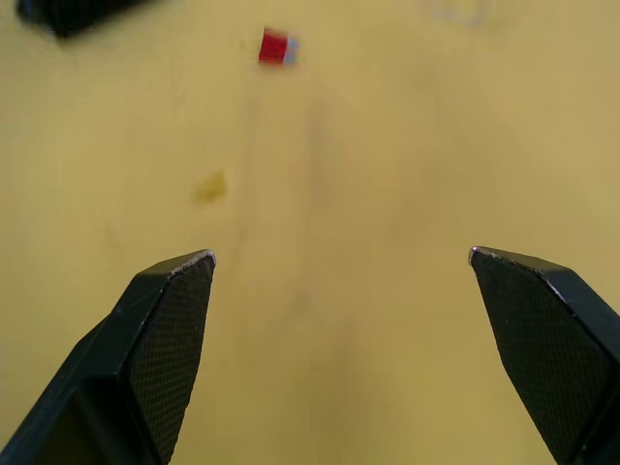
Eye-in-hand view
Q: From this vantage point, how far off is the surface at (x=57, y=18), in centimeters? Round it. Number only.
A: 21
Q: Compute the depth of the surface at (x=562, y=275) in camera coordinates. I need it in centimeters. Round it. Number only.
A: 7
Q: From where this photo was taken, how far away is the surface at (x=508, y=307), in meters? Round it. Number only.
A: 0.08
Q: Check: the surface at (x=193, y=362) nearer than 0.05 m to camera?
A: no
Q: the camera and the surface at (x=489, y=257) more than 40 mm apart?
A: yes
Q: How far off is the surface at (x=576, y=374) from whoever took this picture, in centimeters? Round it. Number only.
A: 6
